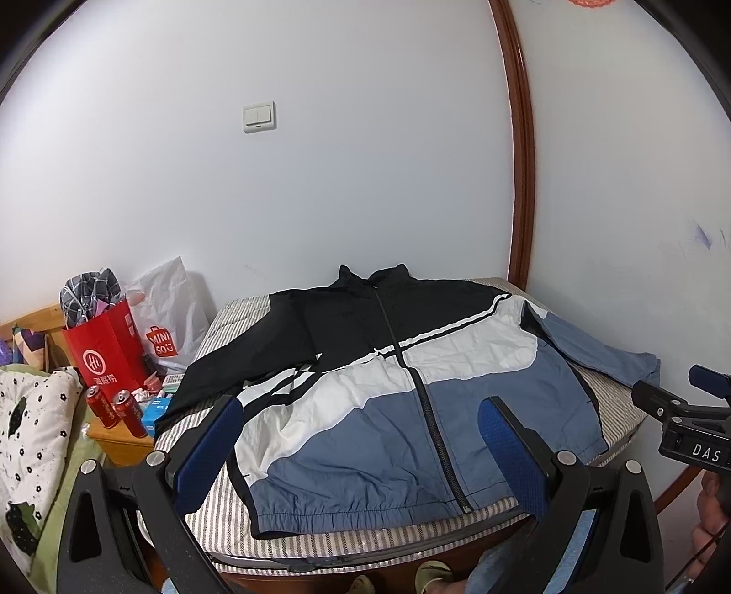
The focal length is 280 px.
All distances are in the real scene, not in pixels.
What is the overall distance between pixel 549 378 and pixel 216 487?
51.7cm

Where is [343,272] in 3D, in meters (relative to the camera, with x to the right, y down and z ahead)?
(-0.054, -0.126, 0.773)

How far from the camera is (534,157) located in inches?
26.54

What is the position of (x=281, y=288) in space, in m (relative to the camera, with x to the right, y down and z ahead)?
(-0.236, -0.084, 0.791)

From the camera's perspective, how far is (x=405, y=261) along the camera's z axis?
0.820 meters

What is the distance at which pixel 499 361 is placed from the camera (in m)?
0.441

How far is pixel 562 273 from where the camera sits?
682mm

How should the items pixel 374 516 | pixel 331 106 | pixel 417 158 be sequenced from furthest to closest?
pixel 417 158, pixel 331 106, pixel 374 516

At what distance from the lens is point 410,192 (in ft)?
2.403

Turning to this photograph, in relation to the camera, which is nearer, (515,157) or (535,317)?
(535,317)

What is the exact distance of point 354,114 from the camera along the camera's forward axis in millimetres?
614

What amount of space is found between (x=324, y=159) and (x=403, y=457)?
0.704m

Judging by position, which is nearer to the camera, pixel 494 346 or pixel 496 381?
pixel 496 381

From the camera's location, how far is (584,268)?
1.954 ft

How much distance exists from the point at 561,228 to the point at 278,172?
82.4 cm

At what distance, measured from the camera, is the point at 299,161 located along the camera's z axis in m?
0.650

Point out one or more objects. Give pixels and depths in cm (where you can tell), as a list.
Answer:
- black sleeve (214,370): 45.5 cm
- white shopping bag (168,315): 62.7 cm
- striped mattress (219,516): 22.3 cm
- red paper bag (107,347)
- floral quilt (32,425)

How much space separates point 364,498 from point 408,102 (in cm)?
88.5
